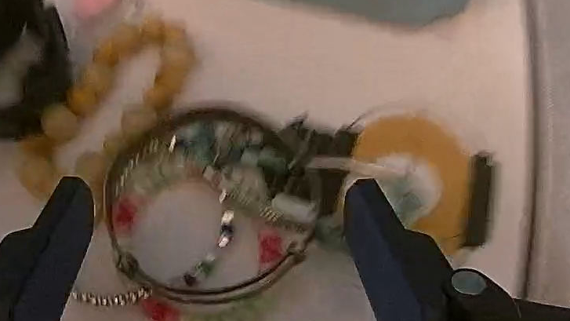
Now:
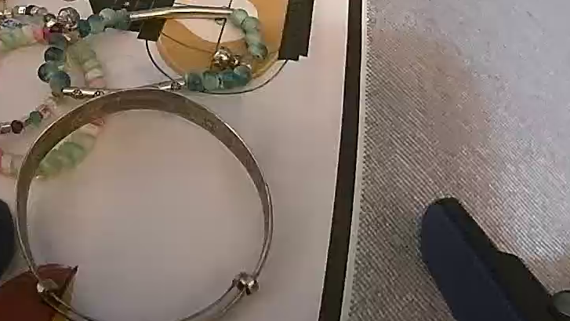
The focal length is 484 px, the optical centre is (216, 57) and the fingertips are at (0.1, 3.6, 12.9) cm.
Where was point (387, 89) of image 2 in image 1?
[567, 285]
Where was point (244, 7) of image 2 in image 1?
[423, 174]
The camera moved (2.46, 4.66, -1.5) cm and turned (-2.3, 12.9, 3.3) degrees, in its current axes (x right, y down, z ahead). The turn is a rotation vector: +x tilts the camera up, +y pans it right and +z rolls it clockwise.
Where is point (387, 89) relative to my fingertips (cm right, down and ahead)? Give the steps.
In image 1: (567, 285)
Lens distortion: too large to triangulate
Depth ≈ 14.4 cm
Right of the camera ≈ 5.3 cm
Down from the camera ≈ 1.0 cm
Offset = (right, down, depth) - fingertips = (5.3, 1.0, 14.4) - (0.1, 3.6, 12.9) = (5.2, -2.6, 1.5) cm
Between the fingers? no
